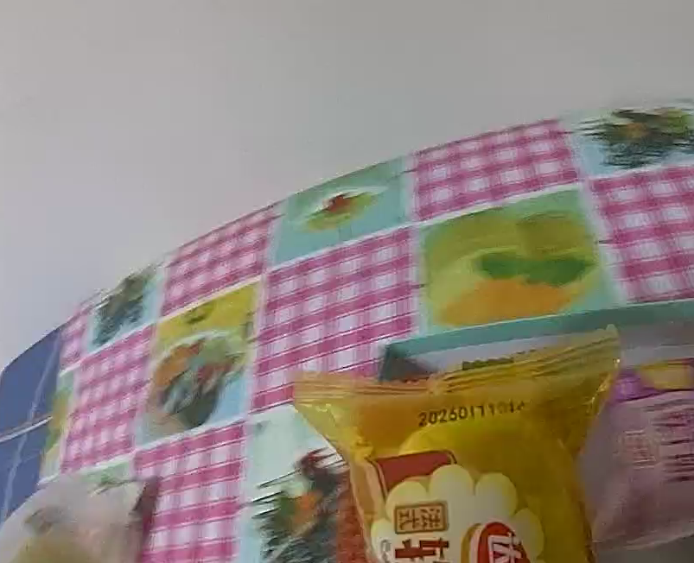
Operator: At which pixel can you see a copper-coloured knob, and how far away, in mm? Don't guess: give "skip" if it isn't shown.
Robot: skip
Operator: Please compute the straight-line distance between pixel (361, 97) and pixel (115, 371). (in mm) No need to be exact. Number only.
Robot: 322
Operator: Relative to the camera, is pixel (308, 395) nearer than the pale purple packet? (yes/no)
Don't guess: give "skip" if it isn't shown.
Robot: yes
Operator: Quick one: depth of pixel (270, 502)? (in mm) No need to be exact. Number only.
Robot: 295
